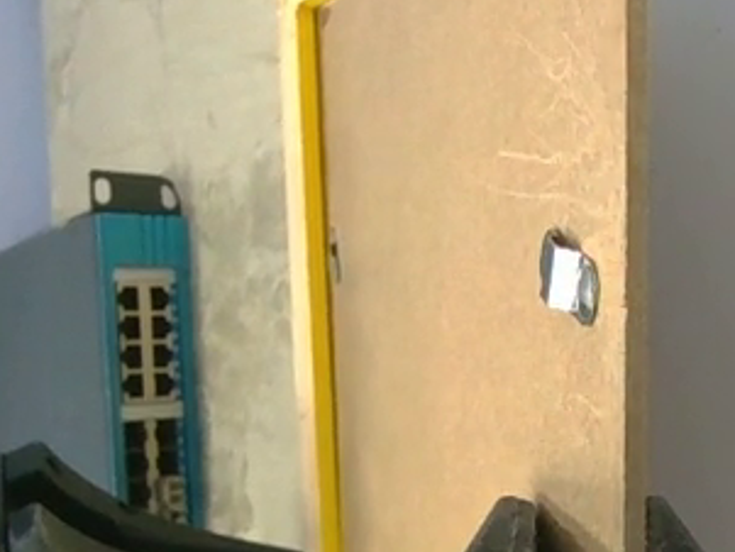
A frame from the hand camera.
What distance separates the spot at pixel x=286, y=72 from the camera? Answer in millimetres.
427 mm
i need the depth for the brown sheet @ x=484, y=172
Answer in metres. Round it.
0.16 m
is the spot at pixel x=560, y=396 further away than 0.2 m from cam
no
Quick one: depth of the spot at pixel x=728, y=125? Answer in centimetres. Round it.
25 cm
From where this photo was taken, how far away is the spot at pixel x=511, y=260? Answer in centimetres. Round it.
15 cm
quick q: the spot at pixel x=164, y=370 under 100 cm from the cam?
yes
